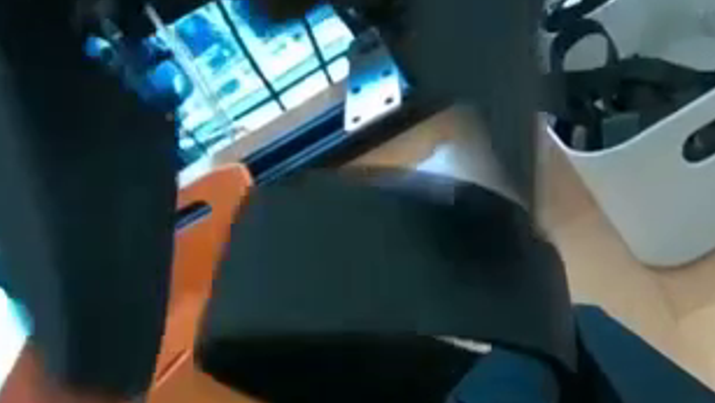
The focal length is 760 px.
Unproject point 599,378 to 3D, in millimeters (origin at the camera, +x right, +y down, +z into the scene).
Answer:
(26, 19, 78)

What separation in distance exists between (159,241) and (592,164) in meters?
0.226

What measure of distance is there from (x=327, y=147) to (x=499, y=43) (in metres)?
0.533

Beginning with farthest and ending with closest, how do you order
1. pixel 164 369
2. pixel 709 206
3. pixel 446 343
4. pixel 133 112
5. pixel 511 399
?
pixel 164 369 > pixel 709 206 > pixel 133 112 > pixel 446 343 > pixel 511 399

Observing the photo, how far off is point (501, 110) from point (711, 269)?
0.940 feet

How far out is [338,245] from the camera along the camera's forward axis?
10.1 centimetres

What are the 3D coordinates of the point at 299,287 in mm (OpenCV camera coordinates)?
(-7, 11, 98)

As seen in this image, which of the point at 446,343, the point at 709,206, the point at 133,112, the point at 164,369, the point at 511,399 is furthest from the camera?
the point at 164,369

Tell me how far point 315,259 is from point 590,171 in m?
0.233

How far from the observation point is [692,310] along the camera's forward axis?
0.308m

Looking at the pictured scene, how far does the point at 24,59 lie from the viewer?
112 millimetres

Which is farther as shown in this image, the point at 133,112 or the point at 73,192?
the point at 133,112

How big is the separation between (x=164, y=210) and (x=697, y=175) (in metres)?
0.249

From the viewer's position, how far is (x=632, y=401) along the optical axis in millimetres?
70

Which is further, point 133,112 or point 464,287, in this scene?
point 133,112

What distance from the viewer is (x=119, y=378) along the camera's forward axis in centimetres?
9.3

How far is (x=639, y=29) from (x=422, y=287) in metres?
0.418

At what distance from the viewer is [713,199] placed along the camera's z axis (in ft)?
1.017

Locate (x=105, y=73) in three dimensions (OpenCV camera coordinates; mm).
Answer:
(-41, -21, 135)

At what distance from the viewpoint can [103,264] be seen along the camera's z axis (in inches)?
3.98

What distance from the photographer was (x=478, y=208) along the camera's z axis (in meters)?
0.101

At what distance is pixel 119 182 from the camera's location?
11.6 centimetres
